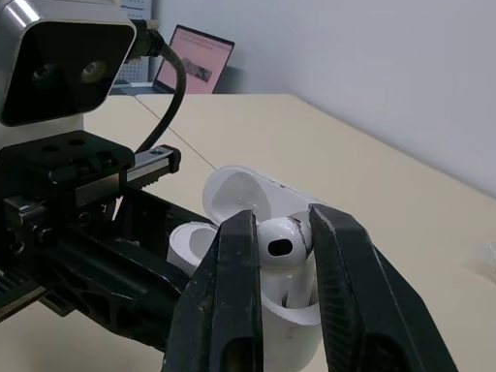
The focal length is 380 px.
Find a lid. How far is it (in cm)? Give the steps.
Pixel: (234, 188)
Endpoints: (202, 196), (299, 191)
Apparent span = √((299 − 202)² + (196 − 191)²) = 97 px
Actual span ≈ 3.1 cm
Distance = focal length × actual span ÷ apparent span = 380 × 3.1 ÷ 97 = 12.1 cm
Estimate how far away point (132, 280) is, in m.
0.11
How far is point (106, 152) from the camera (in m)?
0.14
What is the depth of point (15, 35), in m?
0.10
